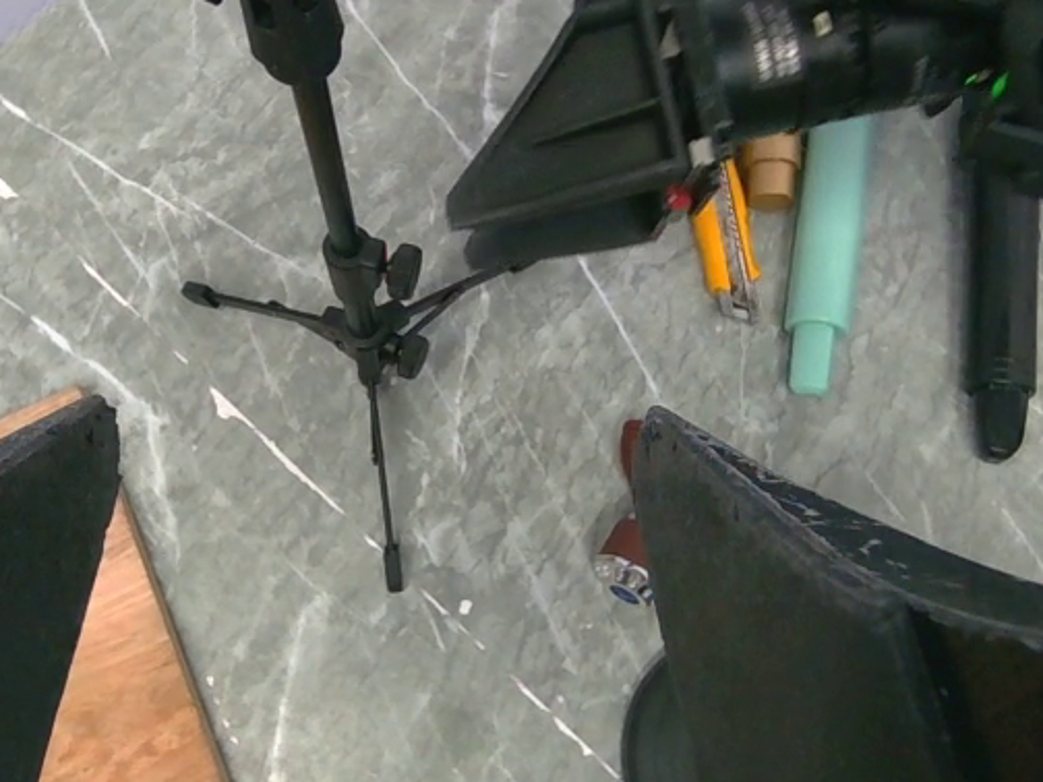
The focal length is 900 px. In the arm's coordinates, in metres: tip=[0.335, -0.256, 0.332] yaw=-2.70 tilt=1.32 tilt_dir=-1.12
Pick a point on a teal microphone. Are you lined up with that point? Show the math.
Teal microphone: at (822, 249)
Going straight down, the gripper lands at: (416, 619)
Gap right in the picture ≈ 0.215 m
Gap up in the picture ≈ 0.186 m
Picture right, in the arm's axes = (cos(yaw), sin(yaw)) = (cos(-2.70), sin(-2.70)) = (-0.904, -0.427)
Picture up, in the arm's axes = (-sin(yaw), cos(yaw)) = (0.427, -0.904)
Move = gap right · picture right + gap up · picture up = 0.215 · (-0.904, -0.427) + 0.186 · (0.427, -0.904) = (-0.115, -0.260) m
Goal = tip + move = (0.335, -0.256) + (-0.115, -0.260) = (0.220, -0.516) m
Distance to move = √((-0.115)² + (-0.260)²) = 0.284 m
Lined up (within 0.02 m)? 0.284 ≥ 0.02, so no
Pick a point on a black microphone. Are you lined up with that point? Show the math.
Black microphone: at (994, 298)
Going straight down, the gripper lands at: (416, 619)
Gap right in the picture ≈ 0.300 m
Gap up in the picture ≈ 0.157 m
Picture right, in the arm's axes = (cos(yaw), sin(yaw)) = (cos(-2.70), sin(-2.70)) = (-0.904, -0.427)
Picture up, in the arm's axes = (-sin(yaw), cos(yaw)) = (0.427, -0.904)
Move = gap right · picture right + gap up · picture up = 0.300 · (-0.904, -0.427) + 0.157 · (0.427, -0.904) = (-0.204, -0.270) m
Goal = tip + move = (0.335, -0.256) + (-0.204, -0.270) = (0.131, -0.526) m
Distance to move = √((-0.204)² + (-0.270)²) = 0.338 m
Lined up (within 0.02 m)? 0.338 ≥ 0.02, so no
